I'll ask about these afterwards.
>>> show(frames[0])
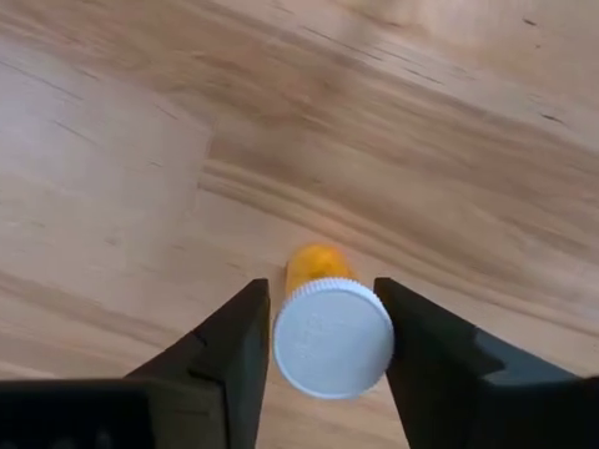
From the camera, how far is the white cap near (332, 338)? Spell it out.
nine centimetres
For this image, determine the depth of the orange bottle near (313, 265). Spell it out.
thirteen centimetres
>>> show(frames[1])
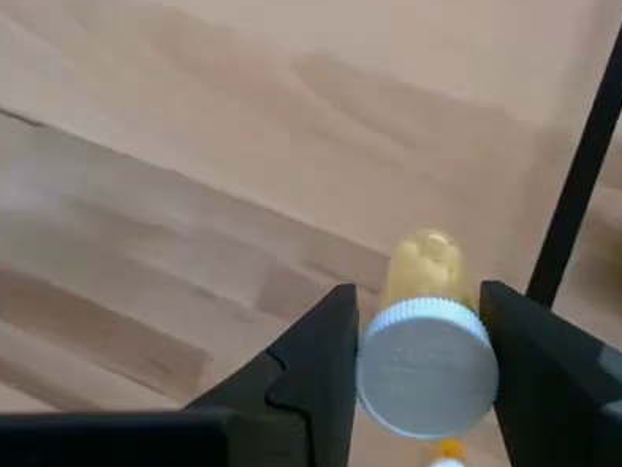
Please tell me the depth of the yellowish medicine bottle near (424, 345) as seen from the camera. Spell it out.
nine centimetres
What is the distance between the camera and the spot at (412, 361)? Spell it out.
nine centimetres
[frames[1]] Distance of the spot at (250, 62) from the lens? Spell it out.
twenty-six centimetres
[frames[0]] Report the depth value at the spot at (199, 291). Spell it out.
fifteen centimetres
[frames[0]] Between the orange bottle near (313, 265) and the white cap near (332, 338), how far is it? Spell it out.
five centimetres
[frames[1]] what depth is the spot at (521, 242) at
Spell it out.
twenty-two centimetres
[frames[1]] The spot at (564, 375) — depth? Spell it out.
six centimetres
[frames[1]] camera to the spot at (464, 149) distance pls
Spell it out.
twenty-three centimetres
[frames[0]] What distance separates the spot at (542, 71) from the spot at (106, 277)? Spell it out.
seventeen centimetres
